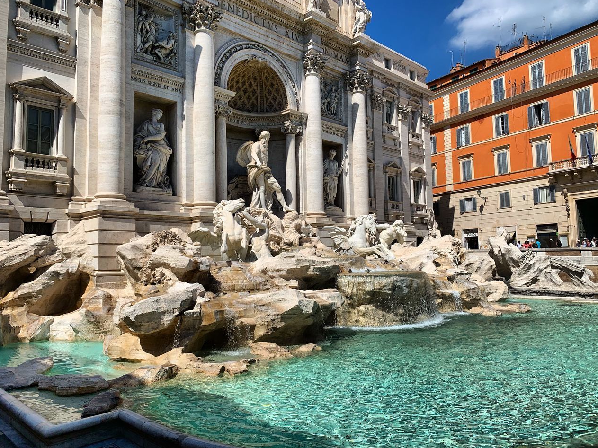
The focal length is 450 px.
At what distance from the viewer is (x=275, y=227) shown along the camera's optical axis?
15.1m

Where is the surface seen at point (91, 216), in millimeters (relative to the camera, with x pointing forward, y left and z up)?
(11973, 5537, 190)

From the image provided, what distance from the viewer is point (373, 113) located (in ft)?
76.3

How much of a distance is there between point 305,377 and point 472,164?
2725 centimetres

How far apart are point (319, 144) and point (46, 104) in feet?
33.4

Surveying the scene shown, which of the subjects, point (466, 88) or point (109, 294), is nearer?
point (109, 294)

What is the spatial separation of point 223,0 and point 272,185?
22.5ft

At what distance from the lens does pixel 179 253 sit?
9320mm

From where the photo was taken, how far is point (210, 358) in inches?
299

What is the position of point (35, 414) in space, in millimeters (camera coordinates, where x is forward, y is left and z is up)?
(4128, 2420, -1746)

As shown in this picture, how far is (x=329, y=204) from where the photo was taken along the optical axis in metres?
20.4

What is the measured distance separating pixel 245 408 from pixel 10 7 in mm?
12204

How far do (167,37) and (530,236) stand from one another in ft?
74.1

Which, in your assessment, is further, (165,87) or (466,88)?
(466,88)

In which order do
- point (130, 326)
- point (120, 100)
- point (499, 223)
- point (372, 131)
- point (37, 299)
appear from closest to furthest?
point (130, 326) < point (37, 299) < point (120, 100) < point (372, 131) < point (499, 223)

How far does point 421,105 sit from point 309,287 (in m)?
18.8

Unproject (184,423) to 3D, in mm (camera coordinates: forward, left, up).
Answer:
(4685, 1188, -2079)

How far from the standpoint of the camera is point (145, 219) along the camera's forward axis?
43.4ft

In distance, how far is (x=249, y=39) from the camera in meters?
17.0

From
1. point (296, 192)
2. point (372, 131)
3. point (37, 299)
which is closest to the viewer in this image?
point (37, 299)

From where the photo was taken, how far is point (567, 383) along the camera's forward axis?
19.5ft

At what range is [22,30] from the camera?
1168 centimetres

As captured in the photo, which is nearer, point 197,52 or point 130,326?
point 130,326
